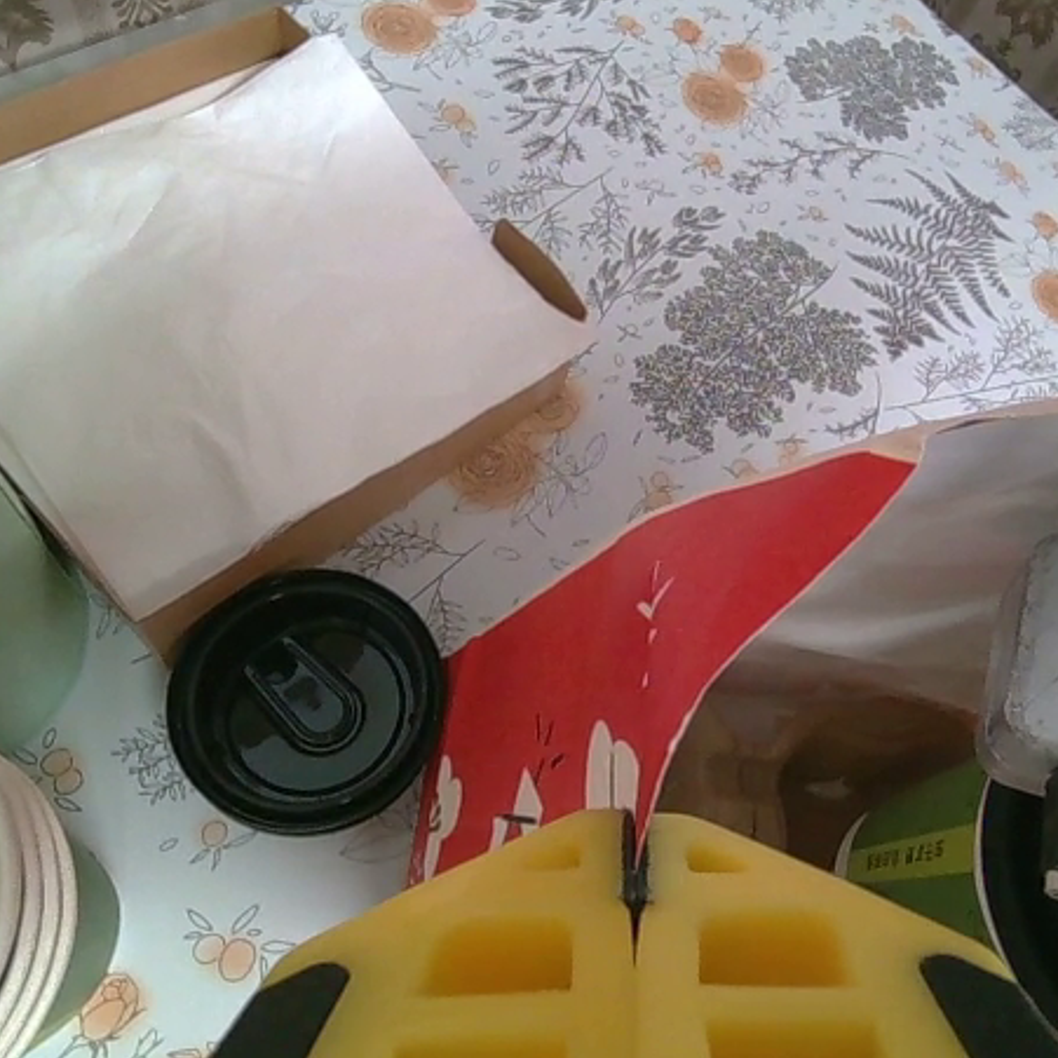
Prompt: To push the black lid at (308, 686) aside, should the gripper travel along the right or left part of the frame?
a. right
b. left
Response: b

Prompt: If the photo were flipped horizontally, which side would the black lid be on, right or left?
a. right
b. left
Response: a

